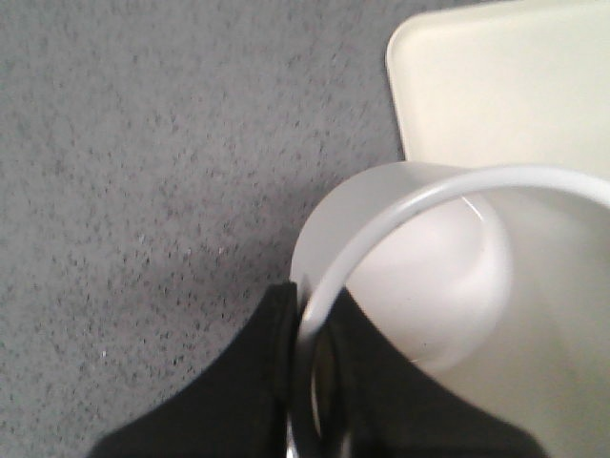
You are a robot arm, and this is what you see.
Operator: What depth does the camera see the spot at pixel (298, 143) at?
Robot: About 14.1 in
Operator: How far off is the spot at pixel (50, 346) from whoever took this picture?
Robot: About 12.6 in
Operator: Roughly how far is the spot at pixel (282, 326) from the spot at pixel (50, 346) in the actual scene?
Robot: About 11.4 in
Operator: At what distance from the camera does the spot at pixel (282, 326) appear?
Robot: About 3.8 in
